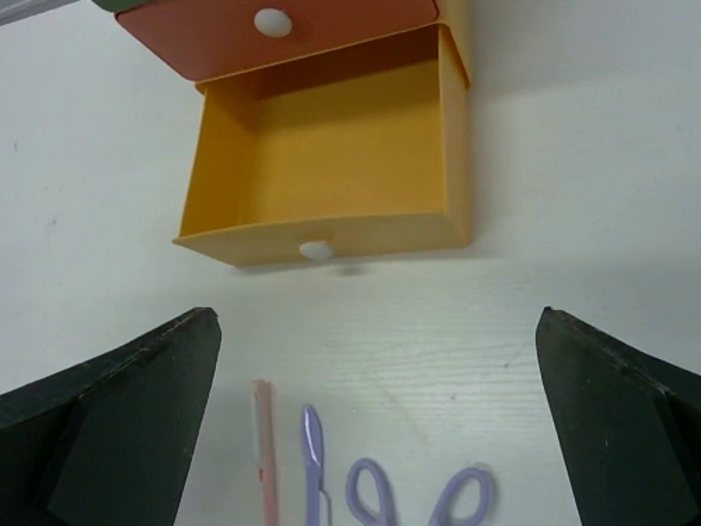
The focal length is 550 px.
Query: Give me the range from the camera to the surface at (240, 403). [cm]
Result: 37.6
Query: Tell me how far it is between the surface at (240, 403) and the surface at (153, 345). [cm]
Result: 27.5
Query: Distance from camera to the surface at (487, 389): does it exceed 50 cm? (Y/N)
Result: N
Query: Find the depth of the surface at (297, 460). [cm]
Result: 34.5
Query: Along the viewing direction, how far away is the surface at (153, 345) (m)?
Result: 0.115
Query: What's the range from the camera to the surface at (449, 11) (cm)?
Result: 33.3
